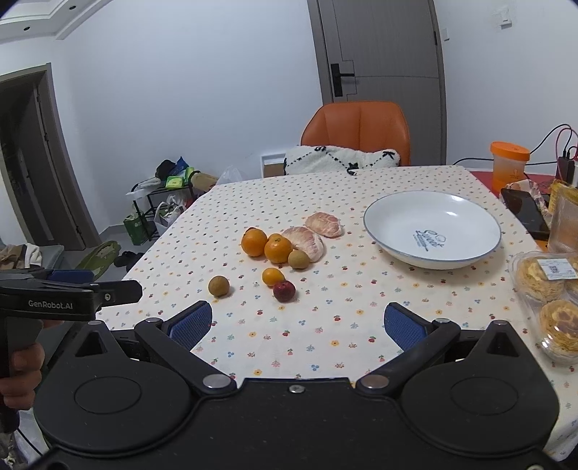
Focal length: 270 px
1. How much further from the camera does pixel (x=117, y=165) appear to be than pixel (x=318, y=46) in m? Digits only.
0.6
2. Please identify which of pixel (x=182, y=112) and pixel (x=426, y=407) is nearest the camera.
pixel (x=426, y=407)
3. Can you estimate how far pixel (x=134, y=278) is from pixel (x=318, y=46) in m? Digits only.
1.8
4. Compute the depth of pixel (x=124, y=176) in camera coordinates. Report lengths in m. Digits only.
2.1
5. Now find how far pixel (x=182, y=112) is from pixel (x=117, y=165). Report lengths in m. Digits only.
0.9
